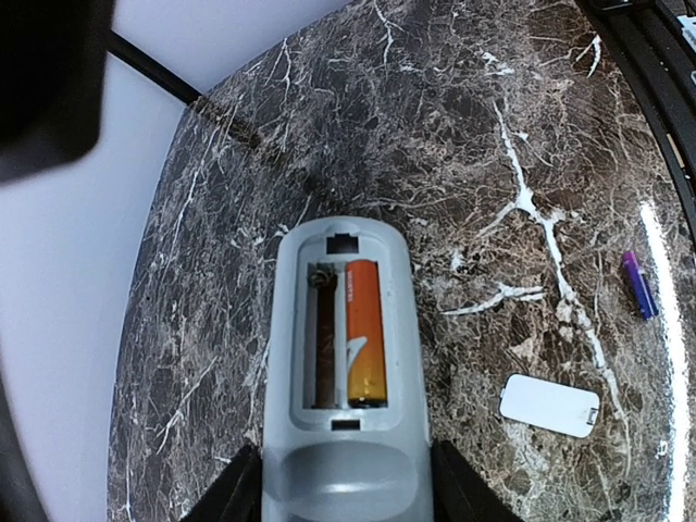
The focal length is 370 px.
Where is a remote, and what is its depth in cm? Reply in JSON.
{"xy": [398, 326], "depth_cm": 10.2}
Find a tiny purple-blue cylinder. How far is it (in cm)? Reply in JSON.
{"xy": [638, 285], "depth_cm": 17.3}
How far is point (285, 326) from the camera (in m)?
0.104
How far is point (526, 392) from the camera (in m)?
0.198
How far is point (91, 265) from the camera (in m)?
0.537
